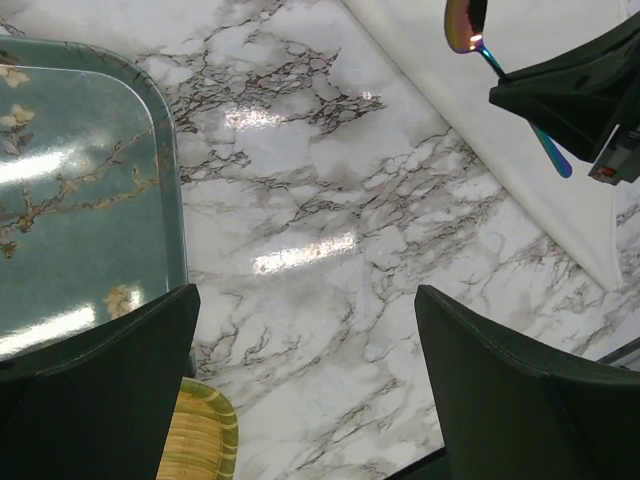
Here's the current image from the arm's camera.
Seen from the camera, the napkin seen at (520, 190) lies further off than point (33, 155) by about 18.0 centimeters.
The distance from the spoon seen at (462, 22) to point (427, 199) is 16.8 centimeters.
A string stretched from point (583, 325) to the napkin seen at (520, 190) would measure 24.5 centimeters.
